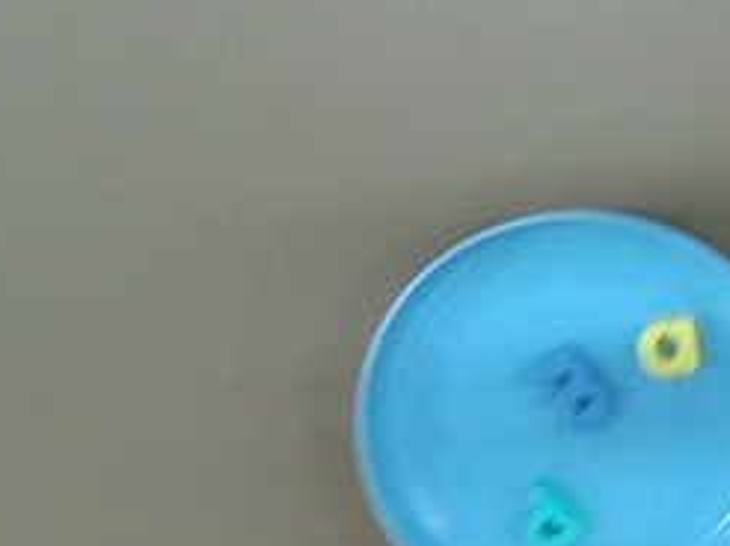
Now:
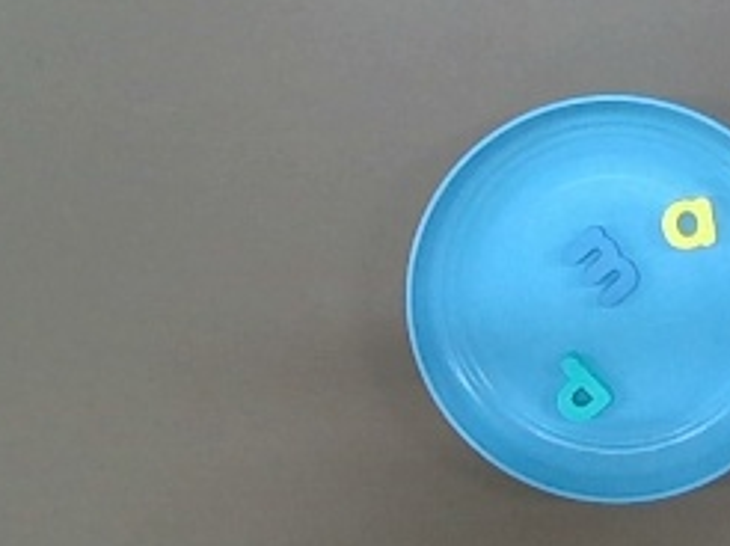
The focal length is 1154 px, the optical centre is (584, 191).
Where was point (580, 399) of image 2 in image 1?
[548, 529]
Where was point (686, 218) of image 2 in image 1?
[667, 339]
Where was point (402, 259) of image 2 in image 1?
[356, 373]
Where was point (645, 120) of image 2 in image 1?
[620, 234]
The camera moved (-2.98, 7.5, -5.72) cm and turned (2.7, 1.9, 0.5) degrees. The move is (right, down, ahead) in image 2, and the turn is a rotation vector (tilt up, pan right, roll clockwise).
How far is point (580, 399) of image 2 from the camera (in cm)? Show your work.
Same point in image 1: (548, 529)
Lens distortion: small
With the camera's turn undone = (548, 529) rotated by (-2.7, -1.9, -0.5) degrees = (512, 590)
Shift in y = 590 − 399 = 191 px
Pixels from centre = 590 − 191 = 399 px
Depth = (focal length × move down − pixels from centre × move ahead) ÷ shift = (1154 × 7.5 − 399 × (-5.72)) ÷ 191 = (8655 − (-2282.28)) ÷ 191 = 10937.28 ÷ 191 = 57.3 cm
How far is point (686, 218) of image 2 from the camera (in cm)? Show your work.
Same point in image 1: (667, 339)
Lens distortion: small
With the camera's turn undone = (667, 339) rotated by (-2.7, -1.9, -0.5) degrees = (631, 394)
Shift in y = 394 − 218 = 176 px
Pixels from centre = 394 − 191 = 203 px
Depth = (focal length × move down − pixels from centre × move ahead) ÷ shift = (1154 × 7.5 − 203 × (-5.72)) ÷ 176 = (8655 − (-1161.16)) ÷ 176 = 9816.16 ÷ 176 = 55.8 cm
